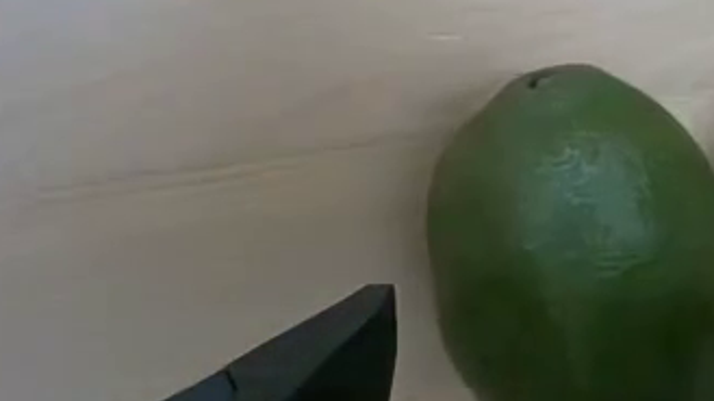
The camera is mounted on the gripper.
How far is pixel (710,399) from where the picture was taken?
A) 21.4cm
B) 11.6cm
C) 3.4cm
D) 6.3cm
B)
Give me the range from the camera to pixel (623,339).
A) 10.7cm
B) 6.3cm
A)
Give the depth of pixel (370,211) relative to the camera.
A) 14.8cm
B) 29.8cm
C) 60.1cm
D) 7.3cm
A)
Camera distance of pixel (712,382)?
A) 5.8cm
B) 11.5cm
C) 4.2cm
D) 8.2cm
B)
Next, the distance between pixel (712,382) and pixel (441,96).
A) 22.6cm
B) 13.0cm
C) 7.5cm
C)
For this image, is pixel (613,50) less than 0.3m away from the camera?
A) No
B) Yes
B)
